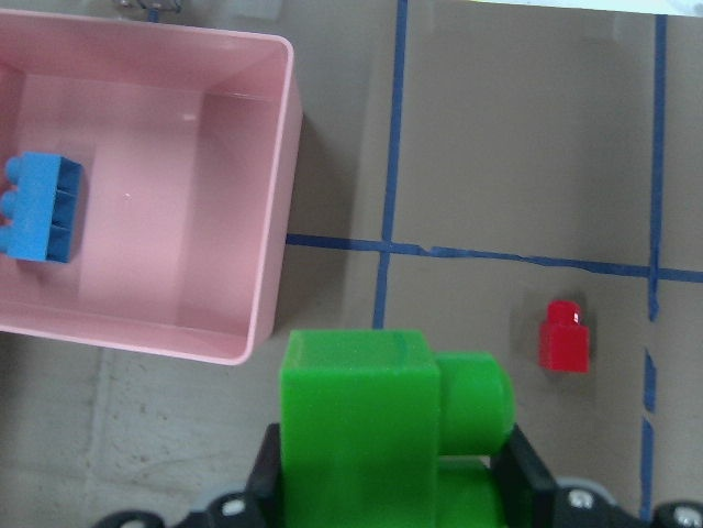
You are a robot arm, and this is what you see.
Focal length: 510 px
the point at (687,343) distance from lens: 441 mm
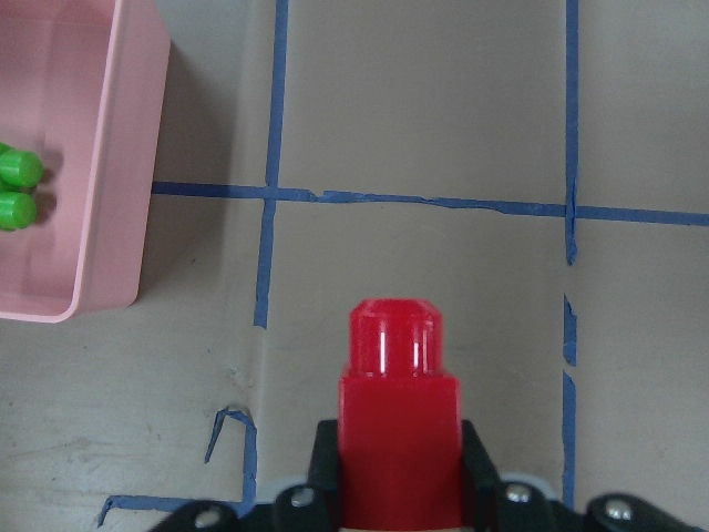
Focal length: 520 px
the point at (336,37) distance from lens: 415 mm
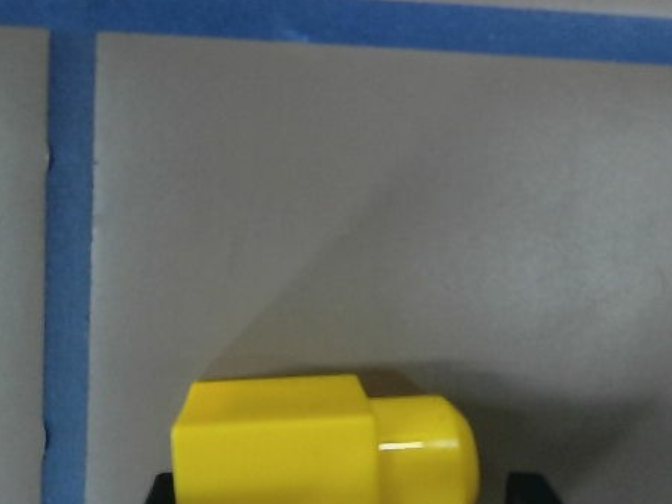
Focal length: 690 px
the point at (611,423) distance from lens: 161 mm
